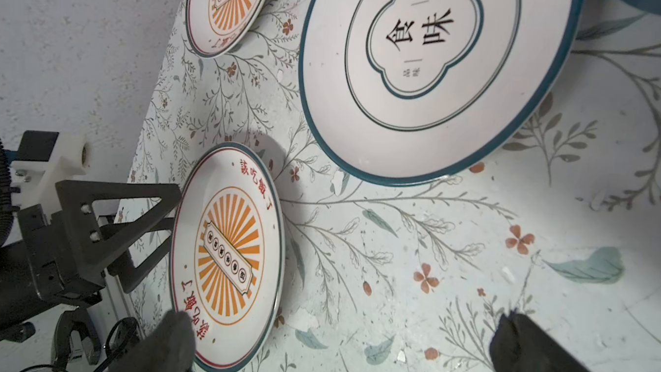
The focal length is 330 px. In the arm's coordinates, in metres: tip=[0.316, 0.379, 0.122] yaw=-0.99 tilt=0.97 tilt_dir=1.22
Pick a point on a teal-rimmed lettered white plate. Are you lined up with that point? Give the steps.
Teal-rimmed lettered white plate: pixel (440, 29)
Going straight down, the gripper lands at: (474, 290)
Error right in the image ≈ -0.004 m
Error up in the image ≈ 0.138 m
Image right, in the arm's axes = (cos(yaw), sin(yaw)) = (cos(-0.99), sin(-0.99)) = (0.549, -0.836)
Image up, in the arm's axes = (-sin(yaw), cos(yaw)) = (0.836, 0.549)
Move = error right · image right + error up · image up = -0.004 · (0.549, -0.836) + 0.138 · (0.836, 0.549) = (0.113, 0.079) m
Goal = tip + move = (0.316, 0.379) + (0.113, 0.079) = (0.429, 0.458) m
Length of the move = √(0.113² + 0.079²) = 0.138 m
Lined up (within 0.02 m)? 0.138 ≥ 0.02, so no
